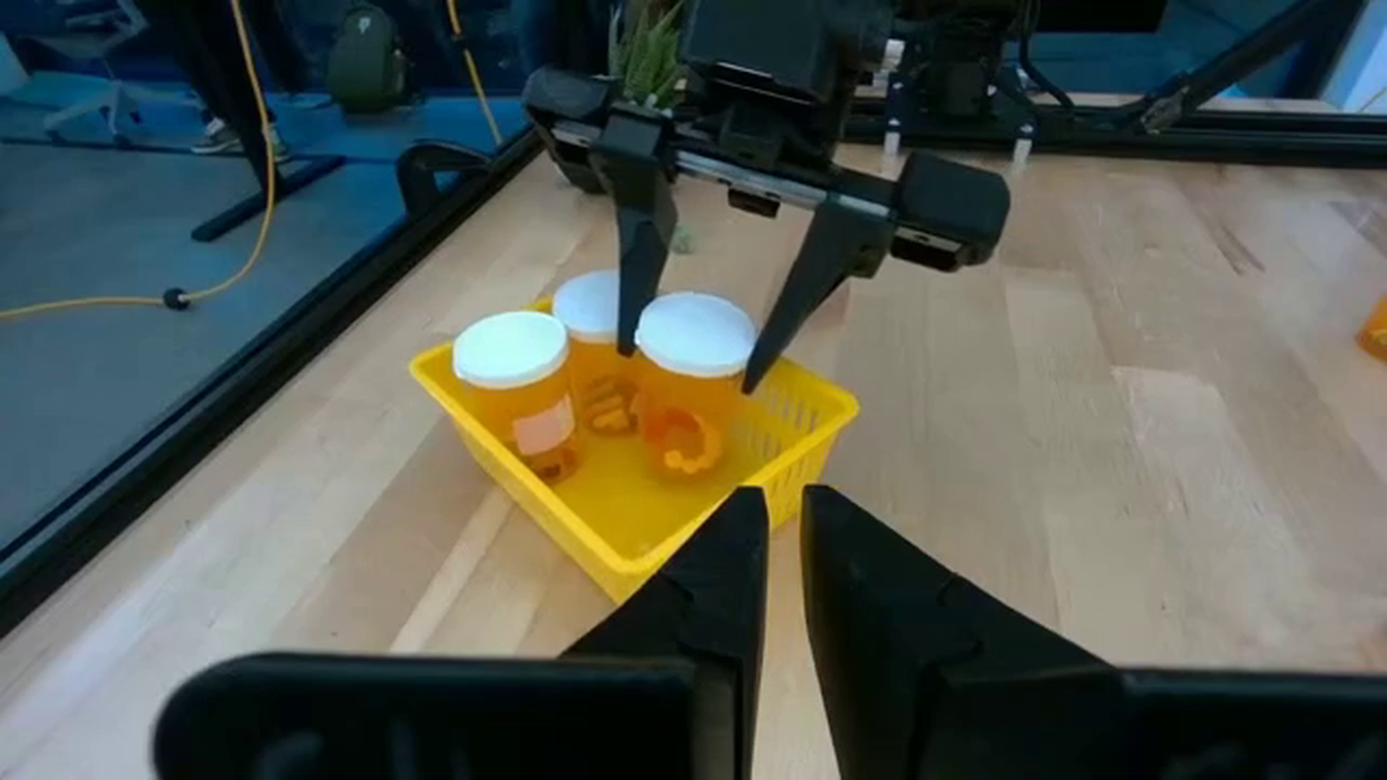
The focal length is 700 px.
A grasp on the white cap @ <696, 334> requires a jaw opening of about 0.045 metres.
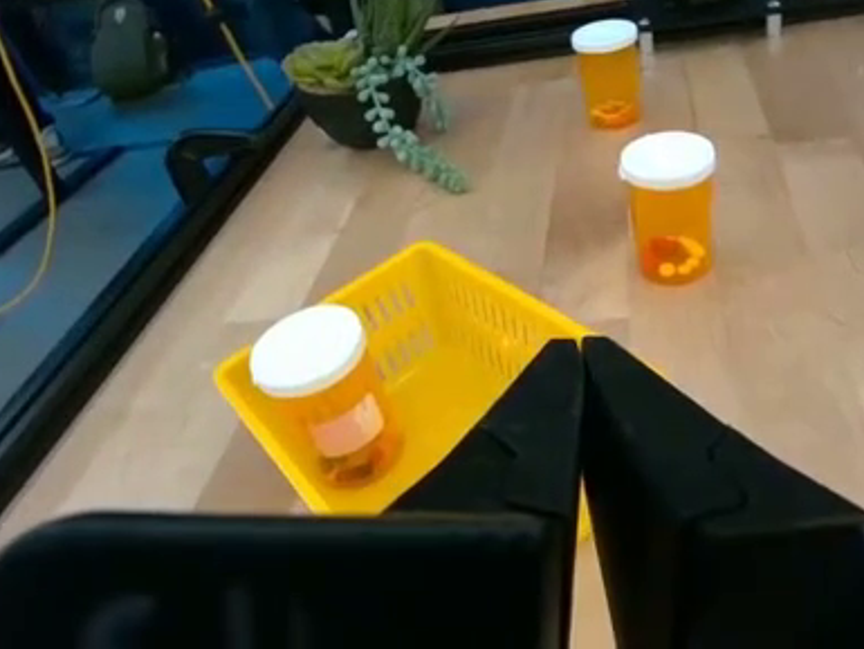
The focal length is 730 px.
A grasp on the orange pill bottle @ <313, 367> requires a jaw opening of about 0.038 metres.
